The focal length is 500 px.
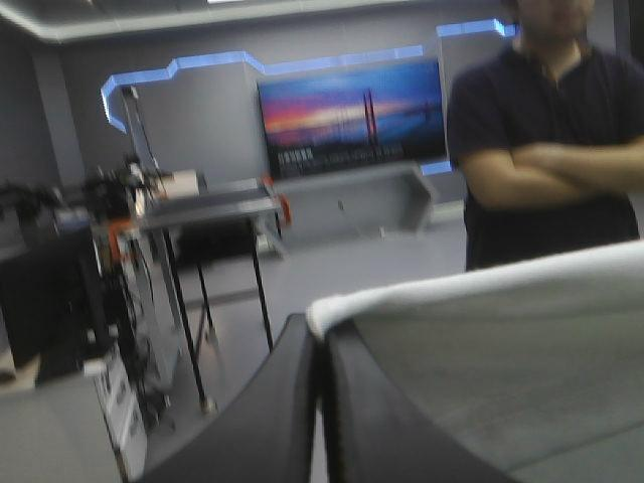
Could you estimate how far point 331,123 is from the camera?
16.563ft

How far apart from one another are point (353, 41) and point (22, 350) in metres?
4.302

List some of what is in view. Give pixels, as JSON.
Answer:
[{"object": "T-shirt", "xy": [483, 352]}]

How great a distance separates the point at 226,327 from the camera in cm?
332.9

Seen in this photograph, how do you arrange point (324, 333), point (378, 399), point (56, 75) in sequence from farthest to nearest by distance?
point (56, 75) > point (324, 333) > point (378, 399)

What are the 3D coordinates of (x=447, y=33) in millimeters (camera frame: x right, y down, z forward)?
(1343, -1908, 5210)

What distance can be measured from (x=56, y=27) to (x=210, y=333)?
3.051 meters

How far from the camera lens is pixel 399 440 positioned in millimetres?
68

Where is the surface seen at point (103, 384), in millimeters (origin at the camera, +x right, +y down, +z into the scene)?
(-726, 569, 1698)

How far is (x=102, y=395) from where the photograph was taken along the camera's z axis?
1692mm

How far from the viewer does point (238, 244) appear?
2.473 m

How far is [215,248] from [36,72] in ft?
9.909

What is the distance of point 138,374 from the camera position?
2283 millimetres

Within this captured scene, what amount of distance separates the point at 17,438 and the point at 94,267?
1.940 feet

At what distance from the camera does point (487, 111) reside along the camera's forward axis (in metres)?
1.034

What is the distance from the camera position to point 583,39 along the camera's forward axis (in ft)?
3.415

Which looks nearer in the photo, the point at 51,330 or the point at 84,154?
the point at 51,330

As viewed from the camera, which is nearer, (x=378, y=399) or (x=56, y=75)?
(x=378, y=399)
